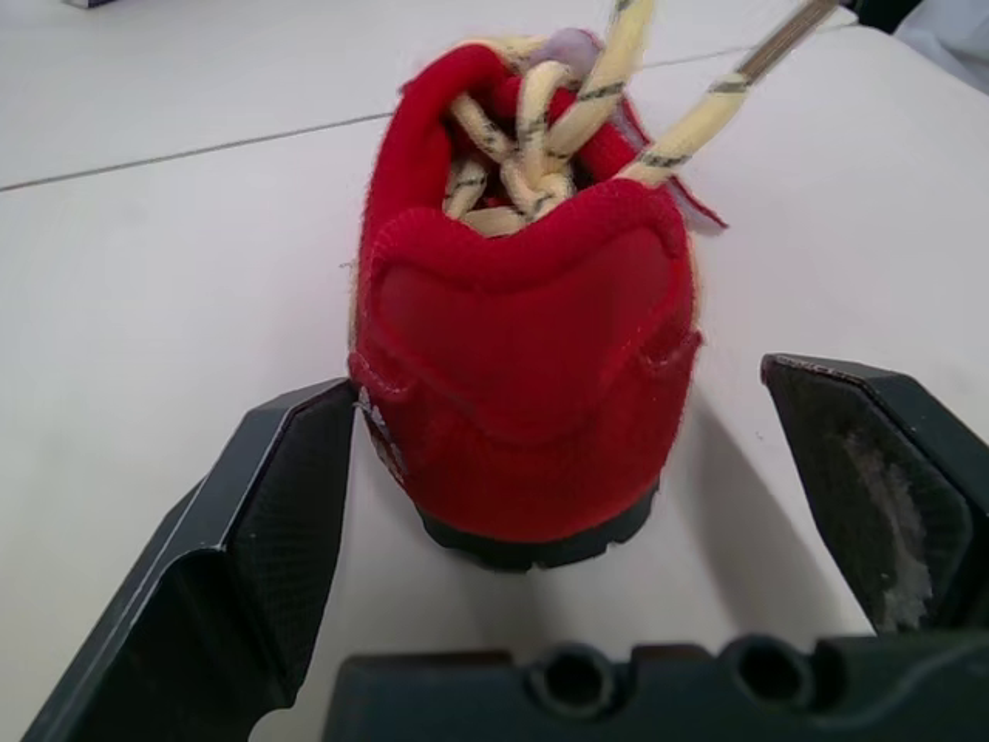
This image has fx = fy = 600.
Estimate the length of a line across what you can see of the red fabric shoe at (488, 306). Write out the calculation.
Physical size ~ 5.3 cm
Edge pixels: (359, 273), (693, 358)
Size in the image = sqrt((693 - 359)**2 + (358 - 273)**2) = 345 px
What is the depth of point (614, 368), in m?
0.084
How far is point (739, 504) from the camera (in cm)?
10.9
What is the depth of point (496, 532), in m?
0.091
